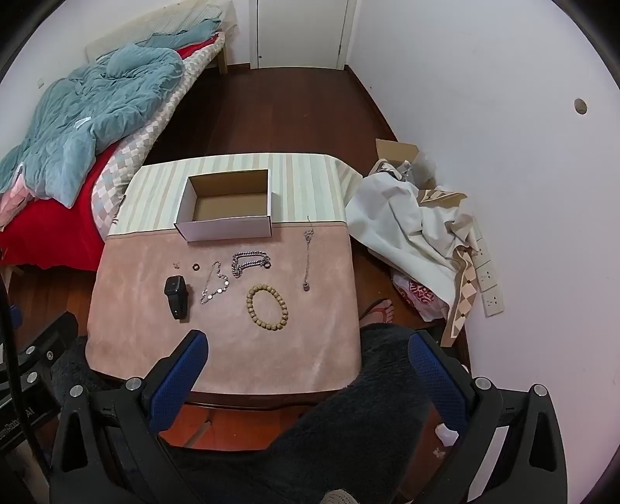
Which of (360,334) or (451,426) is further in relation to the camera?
(360,334)

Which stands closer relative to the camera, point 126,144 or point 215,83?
point 126,144

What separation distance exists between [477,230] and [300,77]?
1.972 metres

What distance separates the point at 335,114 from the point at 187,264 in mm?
1495

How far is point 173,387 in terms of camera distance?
70 mm

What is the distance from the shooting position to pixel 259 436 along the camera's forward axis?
66.1 centimetres

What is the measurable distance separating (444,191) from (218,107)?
1.582 meters

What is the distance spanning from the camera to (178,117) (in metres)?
1.319

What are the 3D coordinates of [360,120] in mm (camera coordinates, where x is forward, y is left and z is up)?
(1422, -365, 995)

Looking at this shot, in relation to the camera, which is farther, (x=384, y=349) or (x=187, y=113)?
(x=187, y=113)

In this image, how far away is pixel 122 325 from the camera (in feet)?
1.182

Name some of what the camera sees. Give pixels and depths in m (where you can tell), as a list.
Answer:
- black smartwatch [177,295]: 0.360 m
- small earring [177,264]: 0.426 m
- thin silver disc chain [216,282]
- empty white cardboard box [228,228]: 0.428 m
- long pendant necklace [308,254]
- wooden bead bracelet [267,306]

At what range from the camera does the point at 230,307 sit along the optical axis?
0.404m

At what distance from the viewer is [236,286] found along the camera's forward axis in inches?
16.57

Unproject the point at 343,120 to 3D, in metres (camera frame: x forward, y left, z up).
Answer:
(1.397, -0.240, 0.966)

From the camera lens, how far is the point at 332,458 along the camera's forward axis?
24.3 centimetres

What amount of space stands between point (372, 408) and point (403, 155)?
103.1cm

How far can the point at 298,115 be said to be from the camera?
1375mm
